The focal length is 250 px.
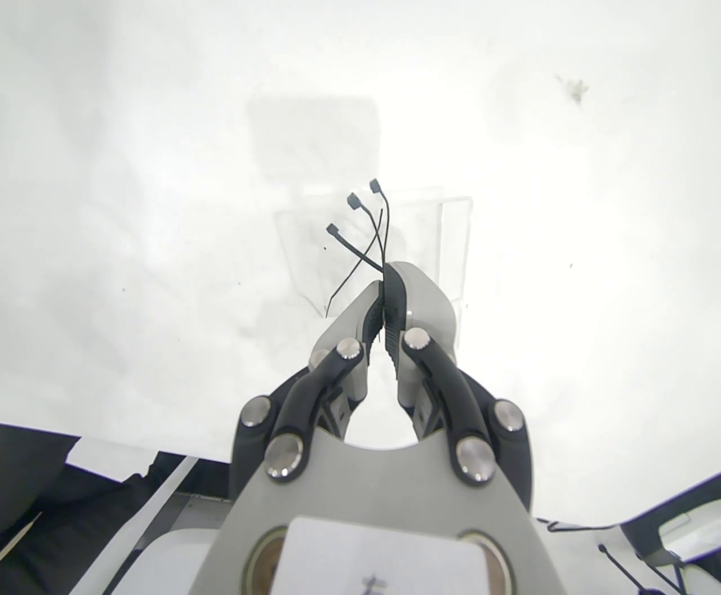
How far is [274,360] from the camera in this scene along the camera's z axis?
206mm

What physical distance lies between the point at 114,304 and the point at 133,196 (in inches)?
3.29

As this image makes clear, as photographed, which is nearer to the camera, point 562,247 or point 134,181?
point 134,181

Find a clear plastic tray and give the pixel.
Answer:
(454,226)

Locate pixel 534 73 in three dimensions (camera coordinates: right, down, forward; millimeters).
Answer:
(78, -105, 128)

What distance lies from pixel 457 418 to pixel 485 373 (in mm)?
183

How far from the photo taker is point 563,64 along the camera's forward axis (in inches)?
5.01

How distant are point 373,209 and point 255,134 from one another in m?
0.075

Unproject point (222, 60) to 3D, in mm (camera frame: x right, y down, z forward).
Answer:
(-78, -105, 122)

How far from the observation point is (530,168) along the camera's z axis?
5.85 inches

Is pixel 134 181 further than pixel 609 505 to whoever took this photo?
No

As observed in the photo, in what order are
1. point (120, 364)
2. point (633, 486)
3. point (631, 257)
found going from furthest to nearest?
point (633, 486) → point (120, 364) → point (631, 257)

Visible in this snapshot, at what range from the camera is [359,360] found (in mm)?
83

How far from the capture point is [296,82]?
126 millimetres

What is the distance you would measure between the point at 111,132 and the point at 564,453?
0.470 m

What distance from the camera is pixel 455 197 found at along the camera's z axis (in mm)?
154

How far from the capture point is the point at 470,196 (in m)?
0.154

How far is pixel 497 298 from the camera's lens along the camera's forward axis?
189 millimetres
